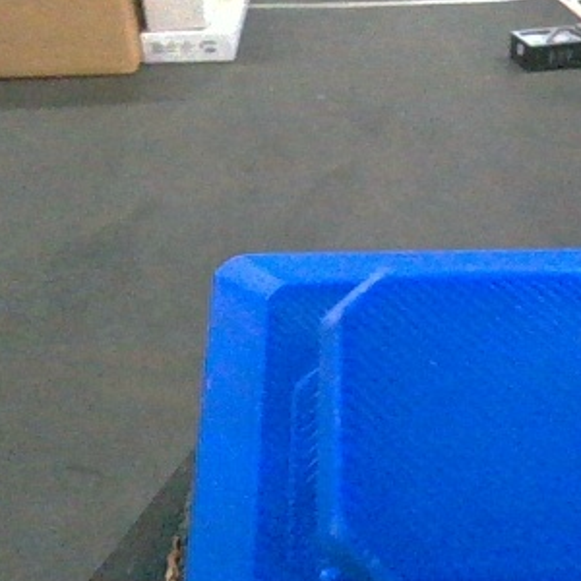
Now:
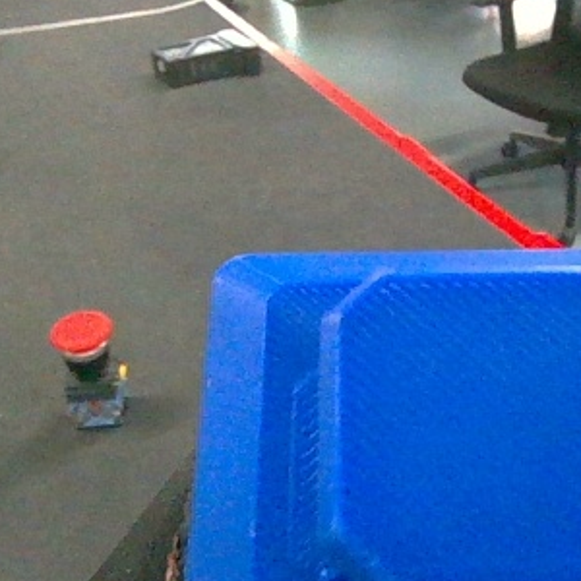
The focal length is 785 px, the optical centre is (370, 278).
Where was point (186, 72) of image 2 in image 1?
[543, 58]
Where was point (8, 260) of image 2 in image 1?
[399, 202]
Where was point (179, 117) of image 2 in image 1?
[538, 98]
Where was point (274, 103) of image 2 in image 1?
out of view
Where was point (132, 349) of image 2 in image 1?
hidden
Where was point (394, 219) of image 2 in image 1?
out of view
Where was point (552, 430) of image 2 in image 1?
on the gripper
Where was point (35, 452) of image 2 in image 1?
hidden
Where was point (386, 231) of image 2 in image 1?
out of view
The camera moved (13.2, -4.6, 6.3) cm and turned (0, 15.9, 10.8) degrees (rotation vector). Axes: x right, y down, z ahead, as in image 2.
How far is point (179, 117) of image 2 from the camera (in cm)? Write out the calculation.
Match in image 1: (538, 98)
Lens distortion: small
Corrected for the turn = (538, 98) rotated by (0, -15.9, -10.8) degrees = (283, 93)
Disparity in x = 283 - 179 = 104 px
Pixels from centre = 283 - 370 = -87 px
Depth = (focal length × move right - pixels from centre × move ahead) / disparity = (785 × 13.2 - (-87) × 6.3) / 104 = (10362 - (-548.1)) / 104 = 10910.1 / 104 = 104.9 cm
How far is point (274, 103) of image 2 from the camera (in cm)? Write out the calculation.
Match in image 1: out of view, so can't triangulate
Estimated depth ≈ 107.0 cm
